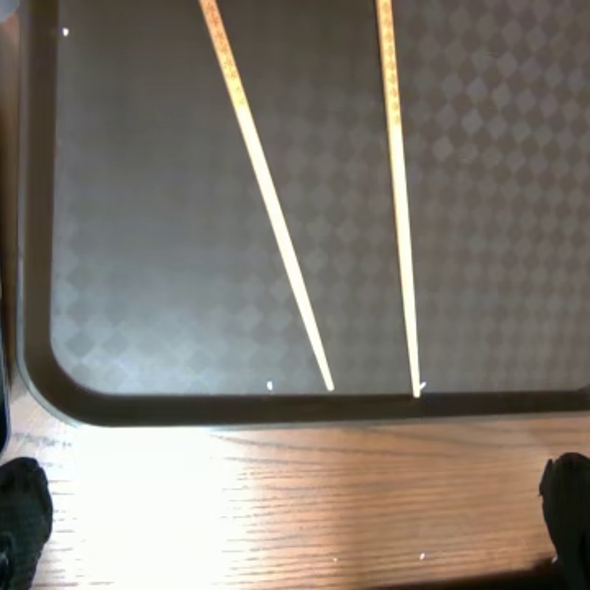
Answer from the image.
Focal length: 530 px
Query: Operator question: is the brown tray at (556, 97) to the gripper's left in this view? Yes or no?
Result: No.
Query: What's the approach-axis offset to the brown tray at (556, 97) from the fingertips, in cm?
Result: 28.1 centimetres.
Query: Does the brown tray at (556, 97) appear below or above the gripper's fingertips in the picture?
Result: Above.
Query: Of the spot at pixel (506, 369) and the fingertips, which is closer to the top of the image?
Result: The spot at pixel (506, 369).
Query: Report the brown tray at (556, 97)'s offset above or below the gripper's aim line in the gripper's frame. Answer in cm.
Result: Up by 3.8 centimetres.
